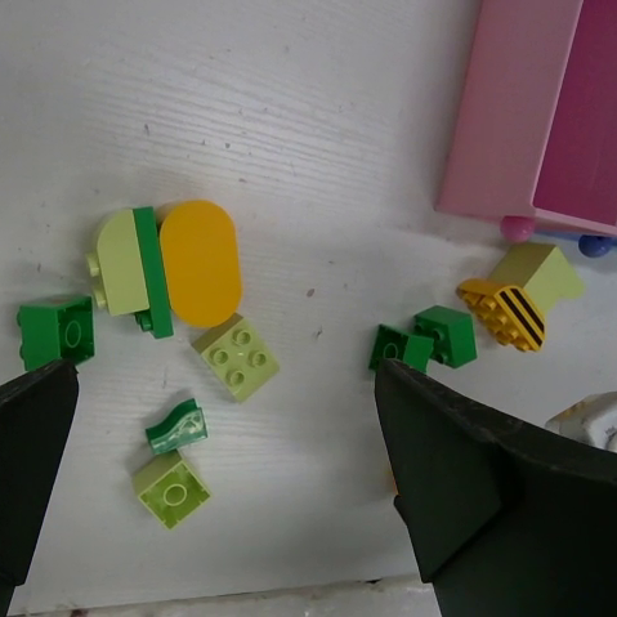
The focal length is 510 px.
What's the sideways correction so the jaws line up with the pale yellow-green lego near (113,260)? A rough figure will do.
left: 53 millimeters
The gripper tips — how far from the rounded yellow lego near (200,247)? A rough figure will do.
roughly 108 millimeters
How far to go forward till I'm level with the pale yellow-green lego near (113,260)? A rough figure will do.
roughly 85 millimeters
